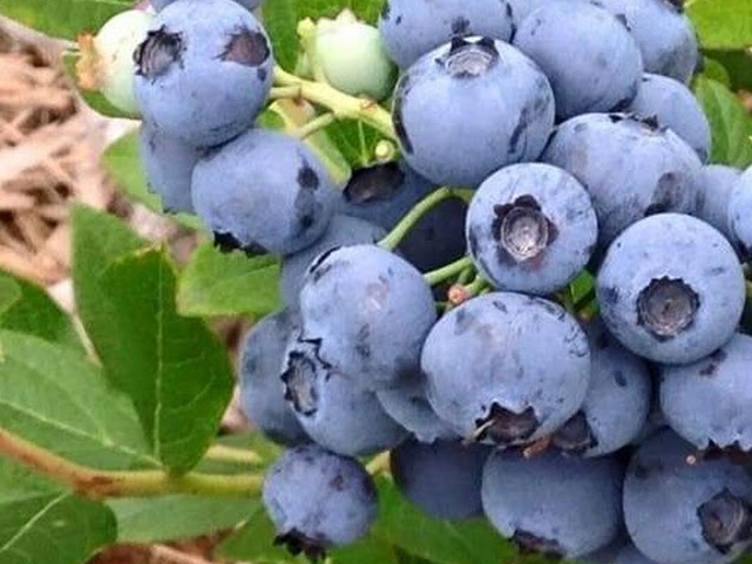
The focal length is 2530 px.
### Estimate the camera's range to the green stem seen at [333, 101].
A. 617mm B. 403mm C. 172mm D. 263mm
D

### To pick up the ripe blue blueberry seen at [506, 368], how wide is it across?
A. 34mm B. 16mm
B

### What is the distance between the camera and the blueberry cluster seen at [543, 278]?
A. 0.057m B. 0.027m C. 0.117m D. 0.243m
D

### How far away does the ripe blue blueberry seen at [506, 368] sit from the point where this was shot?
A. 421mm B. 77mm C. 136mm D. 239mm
D

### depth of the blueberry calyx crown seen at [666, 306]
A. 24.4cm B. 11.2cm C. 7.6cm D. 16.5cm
A

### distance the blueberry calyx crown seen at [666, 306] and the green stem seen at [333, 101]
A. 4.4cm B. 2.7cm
A

